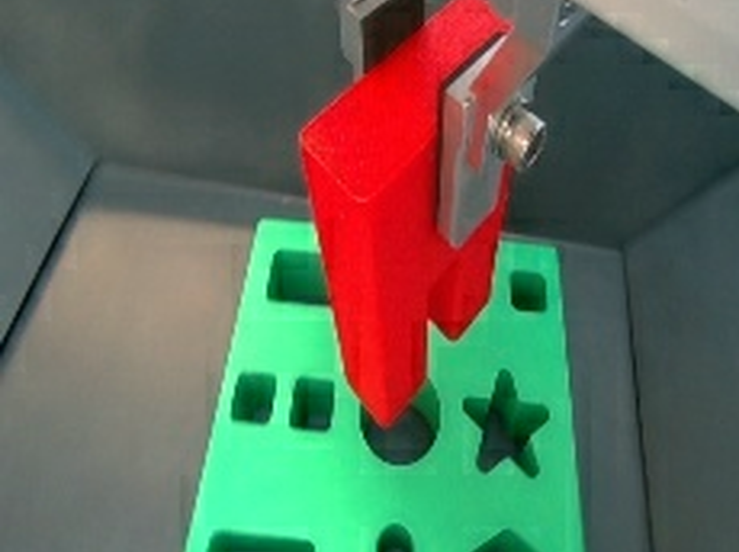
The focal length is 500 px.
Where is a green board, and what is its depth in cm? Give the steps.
Pixel: (322, 540)
Edge pixels: (210, 450), (573, 450)
Span in the image = 573 - 210 = 363 px
True span: about 22.7 cm
Distance from the camera = focal length * true span / span in the image = 500 * 22.7 / 363 = 31.3 cm
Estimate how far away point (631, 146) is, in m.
0.387
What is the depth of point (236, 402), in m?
0.330
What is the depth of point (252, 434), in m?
0.316
